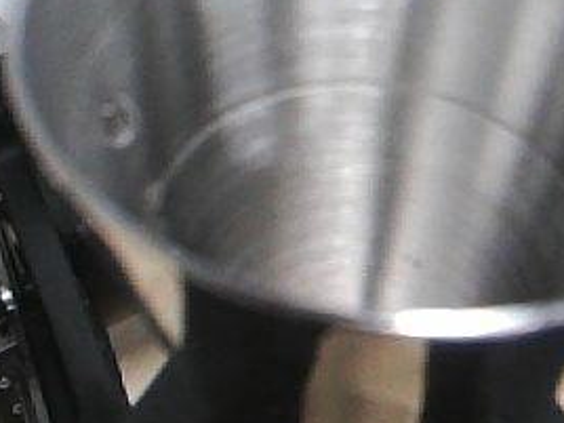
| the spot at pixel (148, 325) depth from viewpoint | 311 mm |
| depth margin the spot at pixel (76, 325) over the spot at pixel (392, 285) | 94 mm |
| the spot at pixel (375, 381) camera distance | 62 mm |
